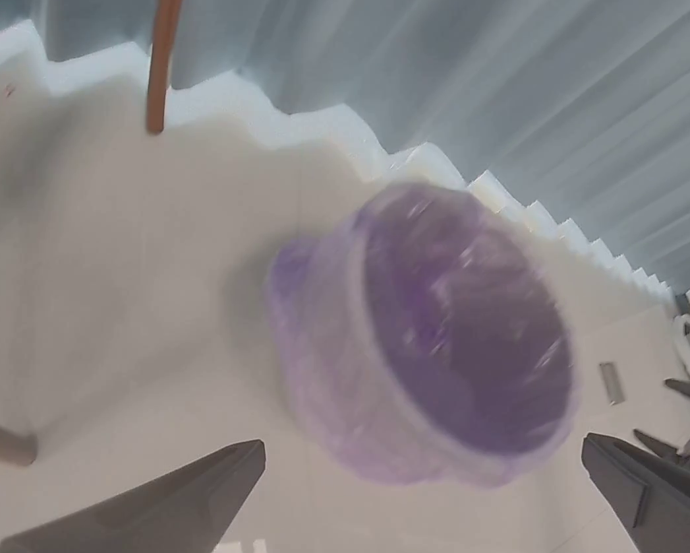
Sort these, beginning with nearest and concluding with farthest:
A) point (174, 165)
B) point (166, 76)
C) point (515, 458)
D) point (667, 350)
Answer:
point (515, 458) < point (166, 76) < point (174, 165) < point (667, 350)

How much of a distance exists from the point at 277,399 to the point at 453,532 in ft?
0.938

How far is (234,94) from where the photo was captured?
553mm

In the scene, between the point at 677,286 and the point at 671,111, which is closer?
the point at 671,111

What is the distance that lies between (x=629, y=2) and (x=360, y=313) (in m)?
0.651

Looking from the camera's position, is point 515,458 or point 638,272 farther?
point 638,272

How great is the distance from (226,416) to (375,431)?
21.7 cm

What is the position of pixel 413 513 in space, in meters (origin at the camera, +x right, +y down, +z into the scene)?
(0.073, 0.291, 0.362)

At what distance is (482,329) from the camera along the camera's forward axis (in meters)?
0.325

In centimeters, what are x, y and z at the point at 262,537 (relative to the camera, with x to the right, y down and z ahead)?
(-9.2, 25.4, 29.1)

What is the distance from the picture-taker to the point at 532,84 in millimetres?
509

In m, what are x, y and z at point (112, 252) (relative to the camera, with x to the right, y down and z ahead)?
(-0.260, -0.026, 0.353)

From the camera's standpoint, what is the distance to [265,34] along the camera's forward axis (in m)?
0.442

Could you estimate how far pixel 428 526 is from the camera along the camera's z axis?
0.359 meters

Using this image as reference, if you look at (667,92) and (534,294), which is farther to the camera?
(667,92)

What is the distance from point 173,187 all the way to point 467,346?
408mm

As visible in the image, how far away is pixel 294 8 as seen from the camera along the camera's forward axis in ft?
1.284

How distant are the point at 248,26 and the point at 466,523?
77.6 cm

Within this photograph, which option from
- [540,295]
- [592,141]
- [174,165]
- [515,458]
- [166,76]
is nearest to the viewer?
[515,458]

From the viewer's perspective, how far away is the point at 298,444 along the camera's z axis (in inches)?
13.96

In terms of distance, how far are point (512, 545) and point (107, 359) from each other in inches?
22.37

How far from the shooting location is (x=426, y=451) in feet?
0.558

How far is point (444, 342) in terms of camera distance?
0.347m
